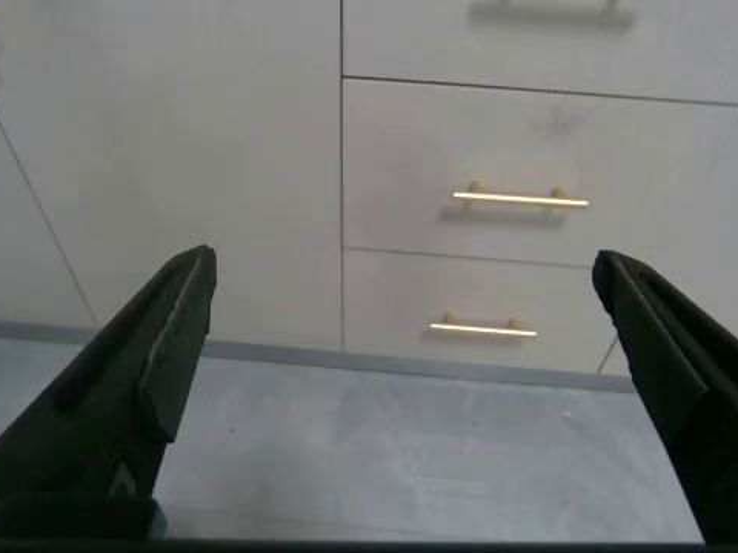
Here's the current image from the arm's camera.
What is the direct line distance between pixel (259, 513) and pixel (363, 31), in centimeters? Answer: 60.8 centimeters
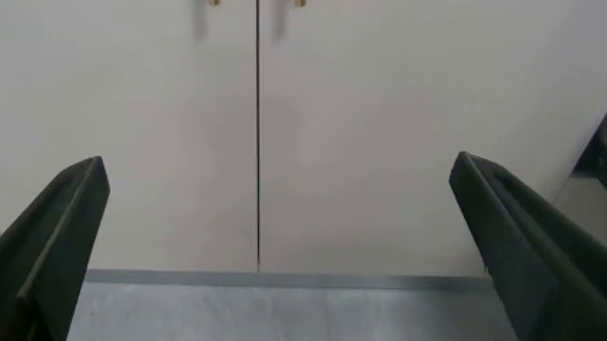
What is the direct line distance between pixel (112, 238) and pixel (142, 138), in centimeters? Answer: 20.1 centimeters
